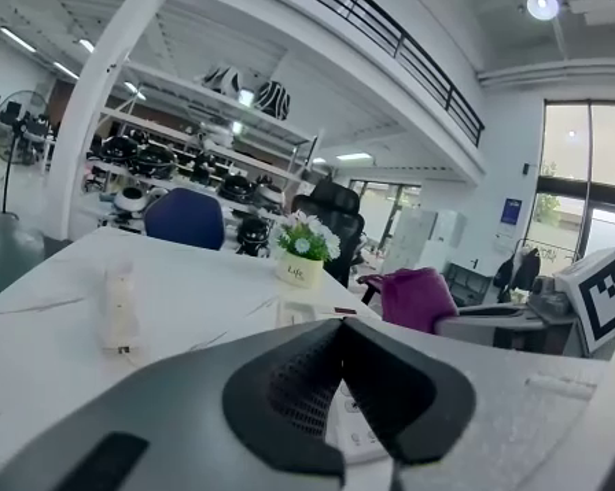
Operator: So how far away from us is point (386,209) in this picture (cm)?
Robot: It's 482.7 cm away.
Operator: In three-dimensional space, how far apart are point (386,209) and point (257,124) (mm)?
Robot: The distance is about 3869 mm.
